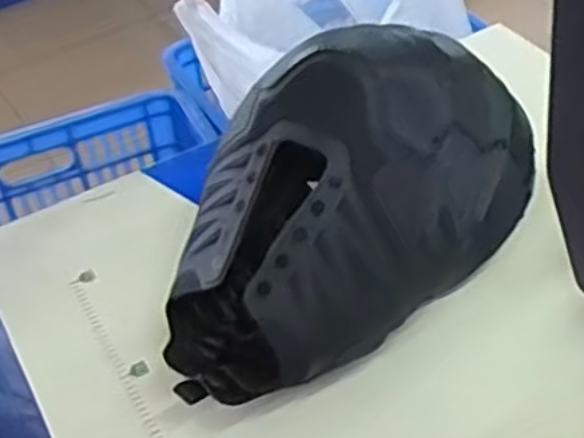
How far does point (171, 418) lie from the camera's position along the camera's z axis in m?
0.519

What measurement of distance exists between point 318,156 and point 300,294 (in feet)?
0.277

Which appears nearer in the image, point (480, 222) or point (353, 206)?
point (353, 206)

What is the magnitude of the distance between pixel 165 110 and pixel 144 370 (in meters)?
0.584

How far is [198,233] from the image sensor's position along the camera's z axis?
1.733ft

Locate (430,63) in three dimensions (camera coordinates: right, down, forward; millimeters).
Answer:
(91, -101, 538)

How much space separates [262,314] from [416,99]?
162mm

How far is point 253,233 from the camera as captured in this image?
0.514 metres

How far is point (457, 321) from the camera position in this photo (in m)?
0.570

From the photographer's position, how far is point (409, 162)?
0.494 m

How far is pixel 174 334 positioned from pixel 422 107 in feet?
0.698

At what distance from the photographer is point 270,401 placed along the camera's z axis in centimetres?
51.8

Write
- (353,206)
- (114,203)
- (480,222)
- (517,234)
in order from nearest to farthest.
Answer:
(353,206)
(480,222)
(517,234)
(114,203)

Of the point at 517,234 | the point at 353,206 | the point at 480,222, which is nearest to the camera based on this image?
the point at 353,206

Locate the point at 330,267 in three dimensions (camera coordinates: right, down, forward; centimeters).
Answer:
(2.3, 2.9, 49.2)

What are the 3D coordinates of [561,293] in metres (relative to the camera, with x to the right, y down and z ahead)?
(0.186, 0.051, 0.568)

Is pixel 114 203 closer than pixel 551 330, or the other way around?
pixel 551 330

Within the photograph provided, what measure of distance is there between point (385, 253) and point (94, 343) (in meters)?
0.217

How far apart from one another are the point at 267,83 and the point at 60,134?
59.1 cm

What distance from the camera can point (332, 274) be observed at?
0.492 meters

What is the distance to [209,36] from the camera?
0.947 m

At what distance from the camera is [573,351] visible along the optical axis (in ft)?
1.790

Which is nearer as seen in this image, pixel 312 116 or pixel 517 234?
pixel 312 116
